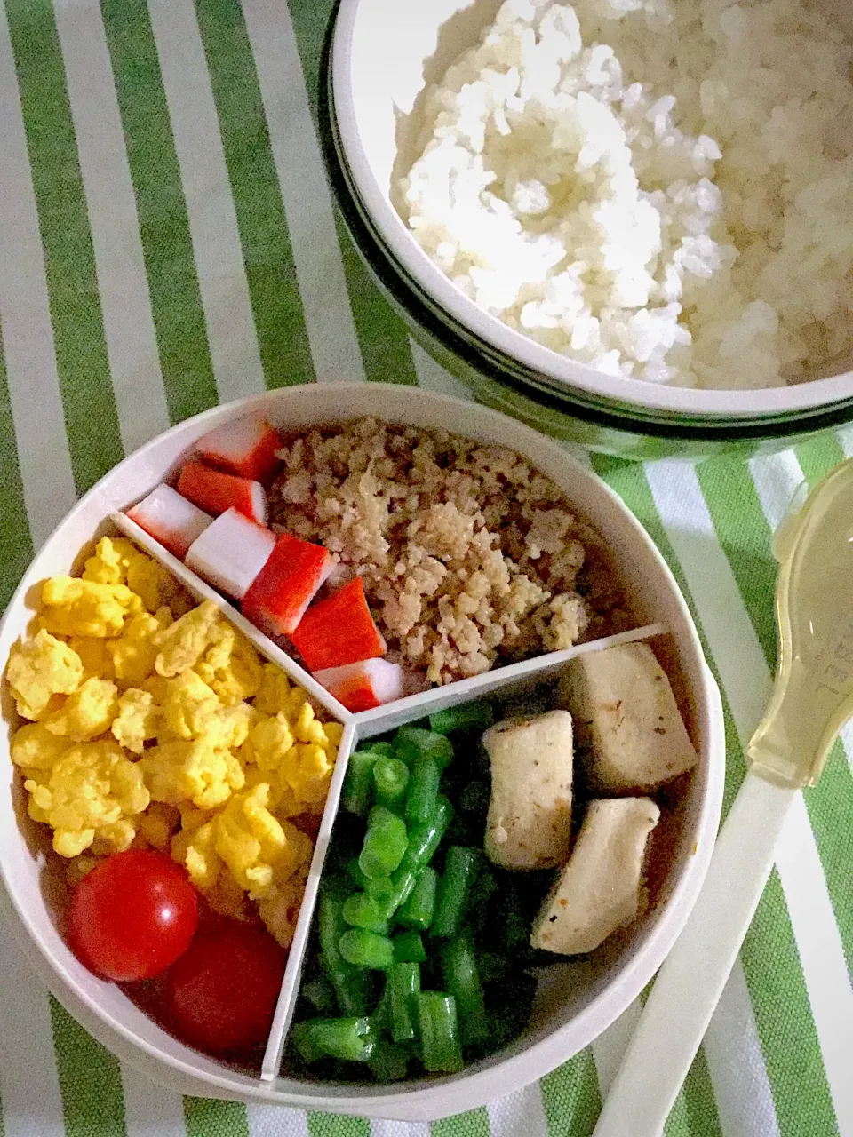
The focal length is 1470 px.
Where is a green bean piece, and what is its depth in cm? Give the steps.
Pixel: (466, 990)
Edge pixels: (454, 939), (478, 1045)
Size in the image = √((478 - 454)² + (1045 - 939)²) = 109 px
True size ≈ 1.8 cm
Distance = focal length × true size / size in the image = 1470 × 1.8 / 109 = 24.3 cm
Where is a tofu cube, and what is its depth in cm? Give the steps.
Pixel: (598, 878)
Edge pixels: (559, 954), (641, 797)
Size in the image = √((641 - 559)² + (954 - 797)²) = 177 px
True size ≈ 3.0 cm
Distance = focal length × true size / size in the image = 1470 × 3.0 / 177 = 24.9 cm
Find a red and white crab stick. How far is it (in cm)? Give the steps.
Pixel: (170, 520)
Edge pixels: (139, 502), (198, 536)
Size in the image = √((198 - 139)² + (536 - 502)²) = 68 px
True size ≈ 1.3 cm
Distance = focal length × true size / size in the image = 1470 × 1.3 / 68 = 28.1 cm
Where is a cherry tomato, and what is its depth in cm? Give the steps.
Pixel: (132, 916)
Edge pixels: (89, 967), (175, 864)
Size in the image = √((175 - 89)² + (967 - 864)²) = 134 px
True size ≈ 2.3 cm
Distance = focal length × true size / size in the image = 1470 × 2.3 / 134 = 25.2 cm
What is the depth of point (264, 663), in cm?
26.8
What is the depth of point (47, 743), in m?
0.258
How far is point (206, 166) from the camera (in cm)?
30.5
